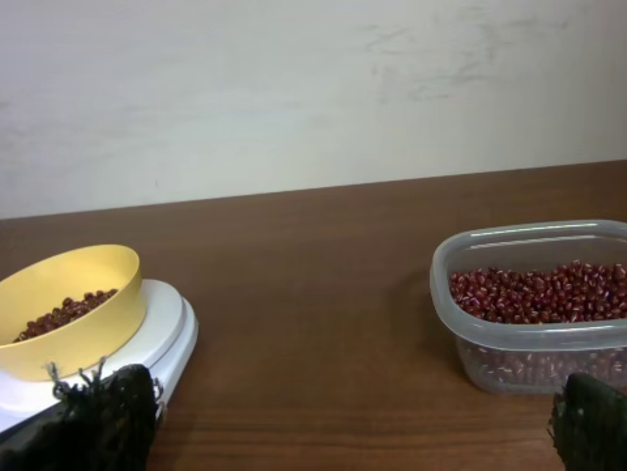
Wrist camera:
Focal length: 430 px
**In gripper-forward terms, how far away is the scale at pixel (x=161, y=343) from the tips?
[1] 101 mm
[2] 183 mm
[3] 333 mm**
[2]

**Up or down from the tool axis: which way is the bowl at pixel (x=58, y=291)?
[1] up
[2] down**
[2]

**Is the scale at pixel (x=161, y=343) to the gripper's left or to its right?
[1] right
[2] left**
[2]

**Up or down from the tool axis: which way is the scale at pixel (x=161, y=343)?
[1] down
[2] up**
[1]

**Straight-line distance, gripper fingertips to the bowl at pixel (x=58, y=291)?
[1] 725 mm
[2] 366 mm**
[2]

